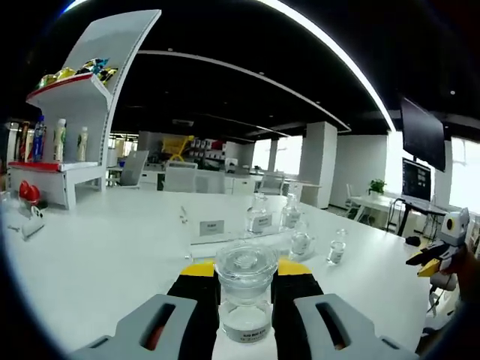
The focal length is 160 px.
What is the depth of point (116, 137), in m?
3.96
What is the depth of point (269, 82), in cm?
258.7
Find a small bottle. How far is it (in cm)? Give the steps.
Location: (290, 214)
Endpoints: (290, 193), (290, 228)
Size in the image = 228 - 193 = 35 px
Real size ~ 9.3 cm
Distance from the camera = focal length * real size / size in the image = 160 * 9.3 / 35 = 42.5 cm
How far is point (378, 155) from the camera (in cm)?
337.5
